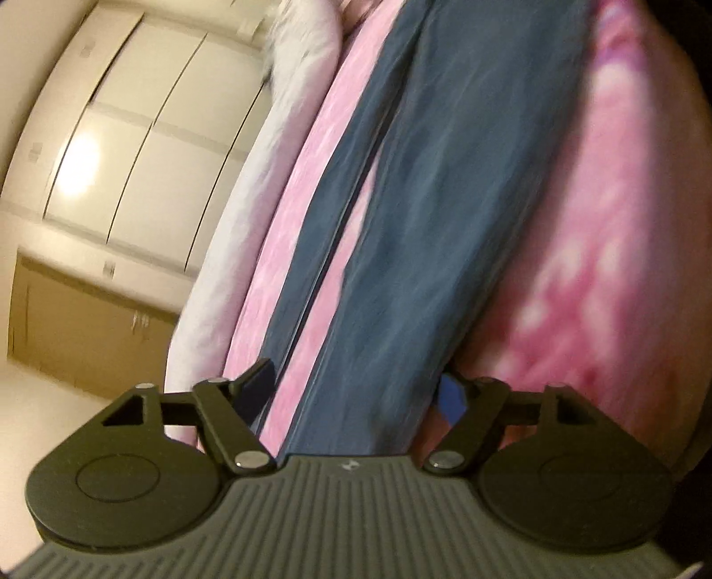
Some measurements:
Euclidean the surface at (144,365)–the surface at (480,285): 2073 mm
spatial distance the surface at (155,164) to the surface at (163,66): 747 mm
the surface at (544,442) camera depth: 60 mm
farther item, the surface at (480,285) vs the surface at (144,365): the surface at (144,365)
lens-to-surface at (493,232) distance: 145 mm
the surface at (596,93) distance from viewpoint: 110 mm
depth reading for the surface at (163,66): 1600 mm
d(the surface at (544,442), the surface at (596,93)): 161 mm
